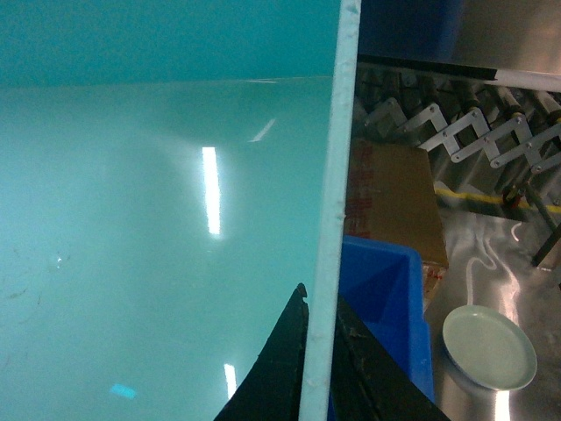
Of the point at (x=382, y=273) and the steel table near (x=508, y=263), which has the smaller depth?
the point at (x=382, y=273)
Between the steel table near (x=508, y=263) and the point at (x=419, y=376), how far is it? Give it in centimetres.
77.5 centimetres
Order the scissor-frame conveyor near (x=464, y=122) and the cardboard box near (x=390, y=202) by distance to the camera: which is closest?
the cardboard box
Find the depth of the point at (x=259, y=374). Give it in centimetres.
6.7 centimetres
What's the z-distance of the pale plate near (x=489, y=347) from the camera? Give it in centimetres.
76.5 centimetres
